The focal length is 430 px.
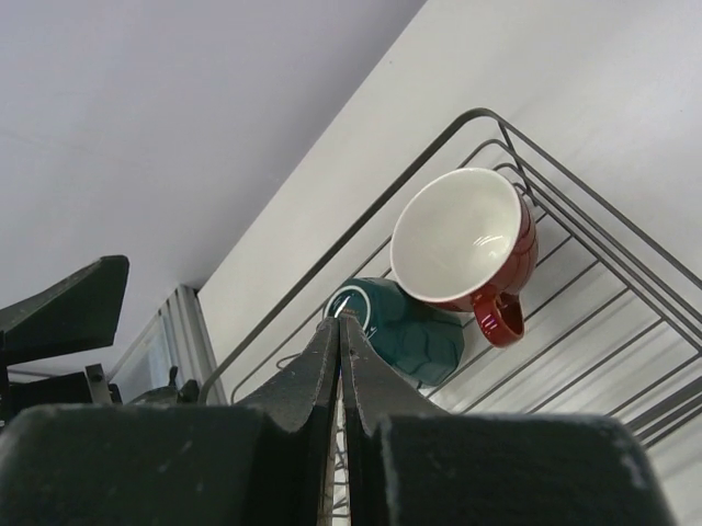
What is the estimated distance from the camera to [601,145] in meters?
0.38

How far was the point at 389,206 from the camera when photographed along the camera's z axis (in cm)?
52.2

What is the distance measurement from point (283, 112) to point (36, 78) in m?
0.32

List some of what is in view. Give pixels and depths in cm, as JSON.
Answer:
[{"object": "red cup", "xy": [461, 235], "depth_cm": 36.9}, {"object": "teal mug", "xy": [411, 330], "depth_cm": 33.4}]

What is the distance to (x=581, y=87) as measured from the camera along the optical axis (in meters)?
0.40

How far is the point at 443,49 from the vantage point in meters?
0.54

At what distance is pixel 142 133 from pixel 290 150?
0.749ft

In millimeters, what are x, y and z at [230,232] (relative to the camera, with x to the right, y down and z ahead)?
(-221, -62, 791)

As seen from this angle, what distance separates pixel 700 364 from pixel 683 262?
0.241 feet

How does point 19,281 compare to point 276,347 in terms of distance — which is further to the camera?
point 19,281

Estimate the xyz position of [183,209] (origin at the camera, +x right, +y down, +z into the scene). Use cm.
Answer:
(-28.2, -9.6, 72.4)

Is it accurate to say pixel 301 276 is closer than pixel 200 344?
Yes

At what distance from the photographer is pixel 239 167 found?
28.06 inches

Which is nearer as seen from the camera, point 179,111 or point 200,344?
point 179,111

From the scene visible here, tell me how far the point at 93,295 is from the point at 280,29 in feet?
1.69

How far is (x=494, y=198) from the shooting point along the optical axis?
33.0 cm

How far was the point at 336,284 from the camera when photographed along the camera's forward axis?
1.782 ft

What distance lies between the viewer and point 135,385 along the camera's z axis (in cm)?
81.0
